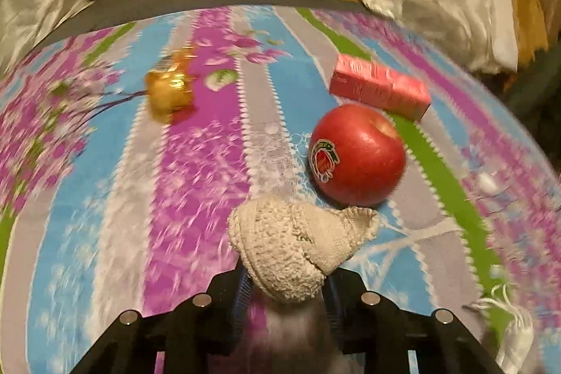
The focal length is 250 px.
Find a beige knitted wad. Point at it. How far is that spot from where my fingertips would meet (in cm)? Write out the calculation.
Where the fingertips would meet: pixel (287, 258), depth ≈ 13.1 cm
Beige knitted wad: pixel (285, 245), depth ≈ 8.7 cm
Ahead = object depth − fingertip depth = 8.7 − 13.1 = -4.4 cm
Right of the fingertips ≈ -0.1 cm
Down from the fingertips ≈ -1.7 cm
Straight-line distance = √(ahead² + right² + down²) = √((-4.4)² + (-0.1)² + (-1.7)²) = 4.7 cm
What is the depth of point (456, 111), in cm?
32.1
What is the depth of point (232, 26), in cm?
39.9
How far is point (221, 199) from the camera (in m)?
0.175
